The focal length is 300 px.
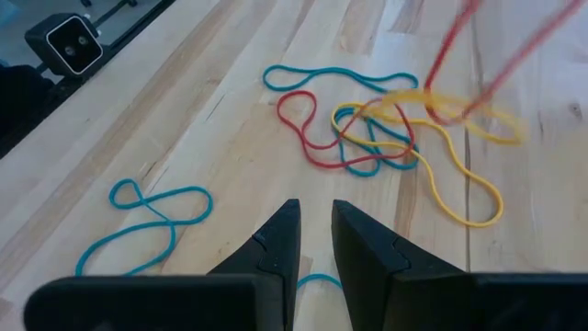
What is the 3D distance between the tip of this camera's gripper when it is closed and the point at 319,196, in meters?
0.100

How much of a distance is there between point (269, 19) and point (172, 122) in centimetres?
18.3

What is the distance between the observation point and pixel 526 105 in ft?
0.813

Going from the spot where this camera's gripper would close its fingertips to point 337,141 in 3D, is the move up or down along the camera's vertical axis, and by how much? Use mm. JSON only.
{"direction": "up", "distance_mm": 37}

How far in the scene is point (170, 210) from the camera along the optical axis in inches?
8.26

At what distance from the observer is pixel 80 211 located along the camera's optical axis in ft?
0.702

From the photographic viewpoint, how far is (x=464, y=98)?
0.256 meters

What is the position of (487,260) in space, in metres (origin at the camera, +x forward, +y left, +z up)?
(0.176, -0.115, -0.057)

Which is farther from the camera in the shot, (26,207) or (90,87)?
(90,87)

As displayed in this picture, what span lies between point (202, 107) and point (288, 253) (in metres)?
0.231

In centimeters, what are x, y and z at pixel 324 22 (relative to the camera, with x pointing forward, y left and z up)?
(34.5, -3.8, 16.4)

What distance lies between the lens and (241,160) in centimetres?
23.2

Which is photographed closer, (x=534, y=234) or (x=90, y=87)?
(x=534, y=234)

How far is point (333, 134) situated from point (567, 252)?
16.3 centimetres

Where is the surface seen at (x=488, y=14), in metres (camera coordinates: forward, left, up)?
(0.335, -0.221, 0.169)

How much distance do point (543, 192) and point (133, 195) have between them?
0.286 m

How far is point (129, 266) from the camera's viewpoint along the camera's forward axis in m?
0.187

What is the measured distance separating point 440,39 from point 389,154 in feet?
0.557

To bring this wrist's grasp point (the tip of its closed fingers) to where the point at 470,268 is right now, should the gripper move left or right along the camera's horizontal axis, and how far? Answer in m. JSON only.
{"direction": "right", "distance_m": 0.094}

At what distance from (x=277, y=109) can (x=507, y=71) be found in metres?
0.216

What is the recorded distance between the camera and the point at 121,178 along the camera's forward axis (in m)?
0.229

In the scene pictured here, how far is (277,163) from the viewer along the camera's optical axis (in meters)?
0.229

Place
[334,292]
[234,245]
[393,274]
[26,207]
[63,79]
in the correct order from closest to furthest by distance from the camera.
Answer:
[393,274] < [334,292] < [234,245] < [26,207] < [63,79]

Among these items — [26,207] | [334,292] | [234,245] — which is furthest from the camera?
[26,207]

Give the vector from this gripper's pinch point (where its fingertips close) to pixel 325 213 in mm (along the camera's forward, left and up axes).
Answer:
(92, -12, -14)

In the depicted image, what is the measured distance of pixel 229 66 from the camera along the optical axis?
1.003 feet
